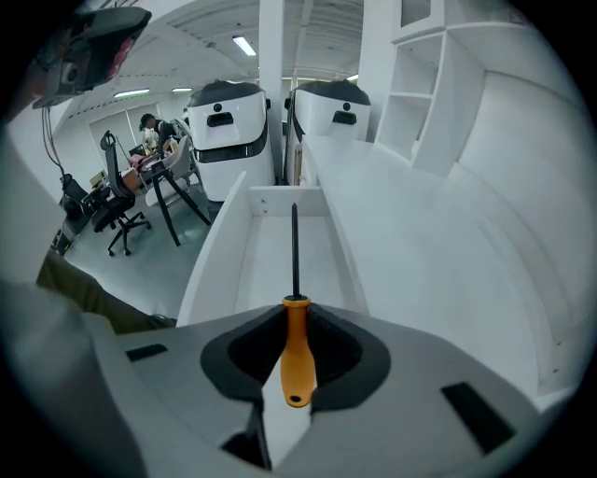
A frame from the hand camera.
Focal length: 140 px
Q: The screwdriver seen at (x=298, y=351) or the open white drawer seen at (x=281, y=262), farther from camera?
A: The open white drawer.
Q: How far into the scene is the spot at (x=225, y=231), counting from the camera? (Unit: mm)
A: ~199 mm.
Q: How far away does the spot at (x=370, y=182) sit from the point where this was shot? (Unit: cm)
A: ~26.0 cm.
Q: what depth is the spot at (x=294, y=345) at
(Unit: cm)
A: ~9.8 cm.
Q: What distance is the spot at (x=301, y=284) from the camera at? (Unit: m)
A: ~0.250 m.
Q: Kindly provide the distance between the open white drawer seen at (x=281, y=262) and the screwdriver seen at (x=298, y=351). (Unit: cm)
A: ~18.9 cm.
